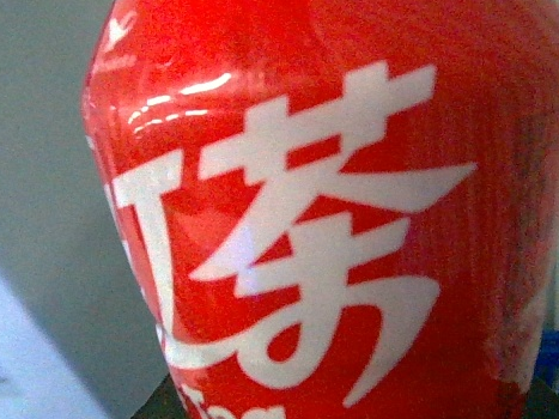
(1) Estimate how far point (232, 283) lies from point (226, 406) in the physical scene. [millimeters] Digits only.
Solution: 18
(2) Could you work out the distance between point (303, 382) and point (232, 285)? [millimeters] Digits only.
Solution: 15
(3) What is the distance between point (228, 394) and point (231, 400), measured point to point? [millimeters] Digits only.
Solution: 1
(4) Tell me how far into the scene point (228, 394) sits, measured from the camera. [millimeters] Digits only.
Solution: 64
(5) Quick one: depth of point (232, 283)? [millimeters] Digits only.
Solution: 61
